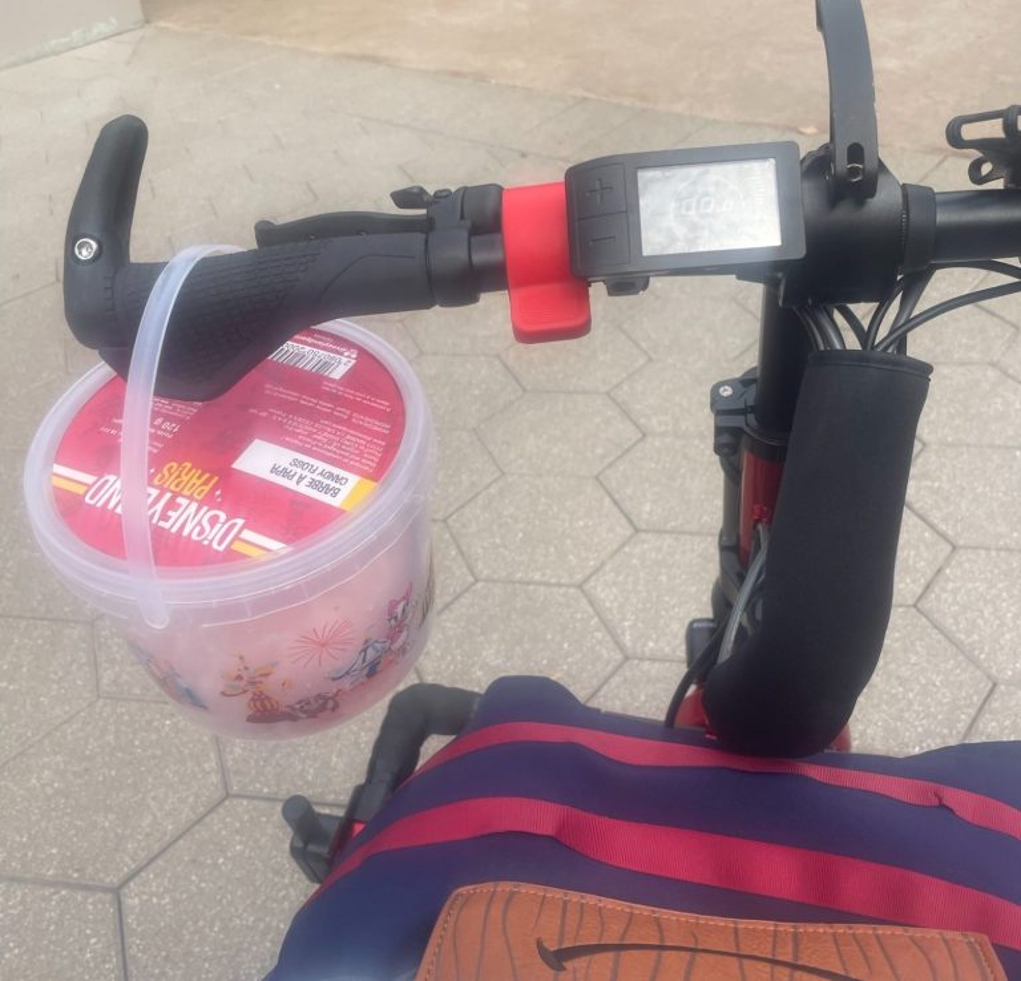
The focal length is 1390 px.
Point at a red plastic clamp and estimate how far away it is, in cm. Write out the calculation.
Position in the image: (541, 266)
Endpoints: (529, 186), (553, 339)
Size in pixels = √((553 − 529)² + (339 − 186)²) = 155 px
Real size ≈ 5.4 cm
Depth = focal length × real size ÷ size in pixels = 1390 × 5.4 ÷ 155 = 48.4 cm
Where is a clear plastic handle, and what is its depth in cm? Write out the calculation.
Position in the image: (140, 432)
Endpoints: (145, 621), (180, 251)
Size in pixels = √((180 − 145)² + (621 − 251)²) = 372 px
Real size ≈ 15.3 cm
Depth = focal length × real size ÷ size in pixels = 1390 × 15.3 ÷ 372 = 57.2 cm
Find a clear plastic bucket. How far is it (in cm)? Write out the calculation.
Position in the image: (251, 529)
Endpoints: (28, 469), (431, 581)
Size in pixels = √((431 − 28)² + (581 − 469)²) = 418 px
Real size ≈ 19.5 cm
Depth = focal length × real size ÷ size in pixels = 1390 × 19.5 ÷ 418 = 64.8 cm
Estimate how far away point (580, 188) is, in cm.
46.9
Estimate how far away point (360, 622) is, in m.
0.676
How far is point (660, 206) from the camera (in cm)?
46.1
